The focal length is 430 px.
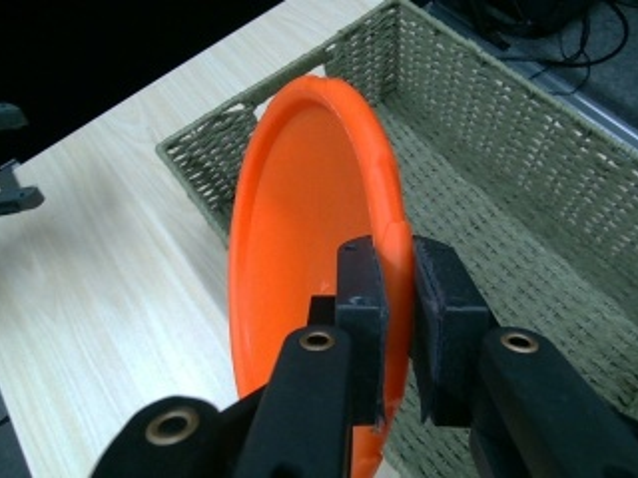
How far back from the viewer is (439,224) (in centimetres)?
41.1

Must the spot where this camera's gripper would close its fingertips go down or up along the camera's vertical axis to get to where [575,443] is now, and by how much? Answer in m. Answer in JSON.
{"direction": "down", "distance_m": 0.017}

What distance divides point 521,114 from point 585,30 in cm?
144.5

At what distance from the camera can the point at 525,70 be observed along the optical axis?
1.398 meters

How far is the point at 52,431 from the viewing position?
0.400m

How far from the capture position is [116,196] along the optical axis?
506 mm

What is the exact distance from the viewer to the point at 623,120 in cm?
127.0

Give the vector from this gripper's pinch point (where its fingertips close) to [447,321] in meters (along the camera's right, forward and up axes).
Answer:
(0.005, -0.040, -0.007)

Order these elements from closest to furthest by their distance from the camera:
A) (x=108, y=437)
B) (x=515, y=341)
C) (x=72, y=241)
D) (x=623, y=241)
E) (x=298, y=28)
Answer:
(x=515, y=341)
(x=623, y=241)
(x=108, y=437)
(x=72, y=241)
(x=298, y=28)

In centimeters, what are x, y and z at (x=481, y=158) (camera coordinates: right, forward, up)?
(16.6, 43.2, 8.3)

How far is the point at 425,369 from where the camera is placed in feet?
0.262

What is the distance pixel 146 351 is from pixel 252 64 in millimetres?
367

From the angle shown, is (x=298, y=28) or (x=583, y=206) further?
(x=298, y=28)

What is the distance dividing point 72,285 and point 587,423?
503 millimetres

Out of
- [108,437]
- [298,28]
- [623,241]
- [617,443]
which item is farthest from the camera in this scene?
[298,28]

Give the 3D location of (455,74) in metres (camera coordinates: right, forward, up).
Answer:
(0.126, 0.390, 0.151)

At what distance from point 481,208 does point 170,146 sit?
28.7 cm

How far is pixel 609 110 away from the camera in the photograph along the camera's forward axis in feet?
4.246

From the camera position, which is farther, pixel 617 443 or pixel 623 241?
pixel 623 241

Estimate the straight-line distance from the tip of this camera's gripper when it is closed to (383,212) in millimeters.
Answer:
21

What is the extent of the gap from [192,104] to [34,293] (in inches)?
10.81

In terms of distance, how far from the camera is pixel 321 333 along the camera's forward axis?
7.2 cm

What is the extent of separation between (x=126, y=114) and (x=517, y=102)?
1.512 ft

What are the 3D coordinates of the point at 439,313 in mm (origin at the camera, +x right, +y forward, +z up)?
(21, 72, -13)

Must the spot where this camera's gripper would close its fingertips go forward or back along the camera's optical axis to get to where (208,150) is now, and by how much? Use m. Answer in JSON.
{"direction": "forward", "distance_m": 0.280}

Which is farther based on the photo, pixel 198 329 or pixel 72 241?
pixel 72 241

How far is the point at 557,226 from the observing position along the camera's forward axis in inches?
15.23
